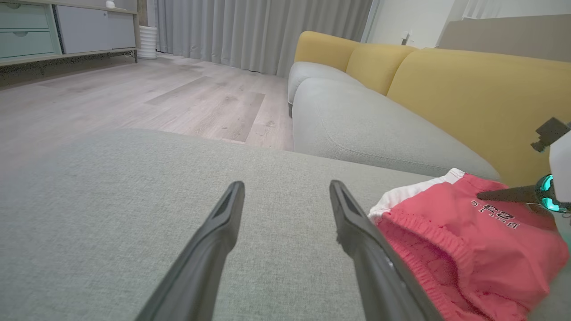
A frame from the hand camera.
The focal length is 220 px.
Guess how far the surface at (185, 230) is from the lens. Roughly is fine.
19 cm

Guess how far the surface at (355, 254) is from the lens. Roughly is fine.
8 cm

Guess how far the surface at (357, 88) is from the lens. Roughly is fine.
123 cm

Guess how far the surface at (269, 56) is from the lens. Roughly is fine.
326 cm

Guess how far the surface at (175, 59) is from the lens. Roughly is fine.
297 cm

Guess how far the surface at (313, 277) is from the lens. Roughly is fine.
17 cm

